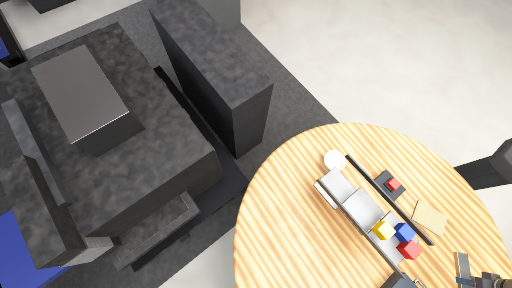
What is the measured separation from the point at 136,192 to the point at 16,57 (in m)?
2.27

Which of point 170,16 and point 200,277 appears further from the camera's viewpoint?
point 200,277

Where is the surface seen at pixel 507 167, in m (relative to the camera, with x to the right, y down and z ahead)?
(1.270, 0.119, 1.138)

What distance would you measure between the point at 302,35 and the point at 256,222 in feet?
7.21

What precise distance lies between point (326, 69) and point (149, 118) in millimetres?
1881

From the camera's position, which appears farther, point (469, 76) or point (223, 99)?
point (469, 76)

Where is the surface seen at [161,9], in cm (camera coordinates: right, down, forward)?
(-57.1, -81.2, 136.1)

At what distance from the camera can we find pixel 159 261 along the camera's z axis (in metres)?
1.62

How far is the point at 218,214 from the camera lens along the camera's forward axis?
175.8cm

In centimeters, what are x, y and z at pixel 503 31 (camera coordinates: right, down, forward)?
(295.8, -134.5, 269.3)

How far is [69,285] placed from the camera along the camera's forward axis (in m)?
1.54

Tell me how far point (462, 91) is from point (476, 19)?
3.912ft

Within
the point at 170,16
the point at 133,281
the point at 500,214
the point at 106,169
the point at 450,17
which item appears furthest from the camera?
the point at 450,17

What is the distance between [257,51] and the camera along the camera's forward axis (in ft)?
7.79

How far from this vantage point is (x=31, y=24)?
92.88 inches

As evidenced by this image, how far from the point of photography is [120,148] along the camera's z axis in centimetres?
104.1

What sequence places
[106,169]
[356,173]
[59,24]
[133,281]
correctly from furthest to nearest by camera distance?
[59,24]
[133,281]
[356,173]
[106,169]

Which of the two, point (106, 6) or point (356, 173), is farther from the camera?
point (106, 6)

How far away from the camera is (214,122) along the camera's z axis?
1.74 m

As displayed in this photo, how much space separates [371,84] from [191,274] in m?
2.35

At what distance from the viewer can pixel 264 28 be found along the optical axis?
2.51 meters

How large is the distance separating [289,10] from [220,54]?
6.019ft

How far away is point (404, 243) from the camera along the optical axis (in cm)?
81.8
